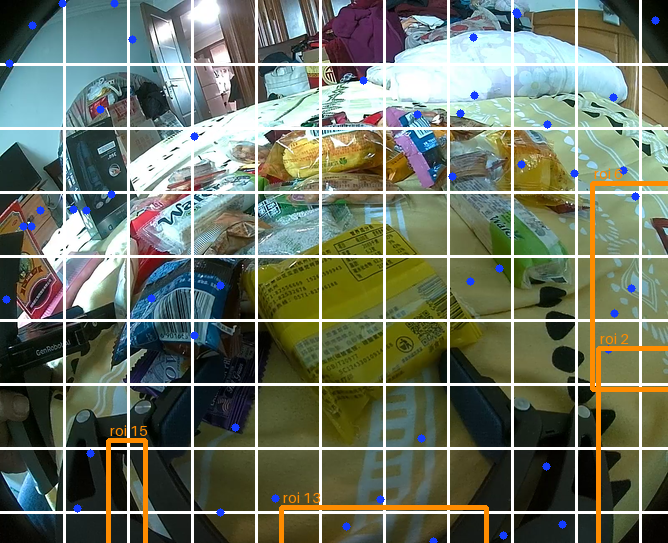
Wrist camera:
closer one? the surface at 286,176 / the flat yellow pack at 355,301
the flat yellow pack at 355,301

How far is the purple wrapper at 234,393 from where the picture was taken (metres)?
approximately 0.093 metres

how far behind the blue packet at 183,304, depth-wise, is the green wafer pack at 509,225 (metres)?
approximately 0.033 metres

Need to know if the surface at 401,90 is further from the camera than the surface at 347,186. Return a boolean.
true

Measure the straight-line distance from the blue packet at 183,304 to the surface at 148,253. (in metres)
approximately 0.121 metres

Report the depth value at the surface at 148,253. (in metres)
approximately 0.159 metres

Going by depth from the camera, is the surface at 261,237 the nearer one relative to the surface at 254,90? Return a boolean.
true

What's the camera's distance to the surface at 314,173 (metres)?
approximately 0.192 metres

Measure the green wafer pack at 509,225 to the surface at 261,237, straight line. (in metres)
approximately 0.143 metres

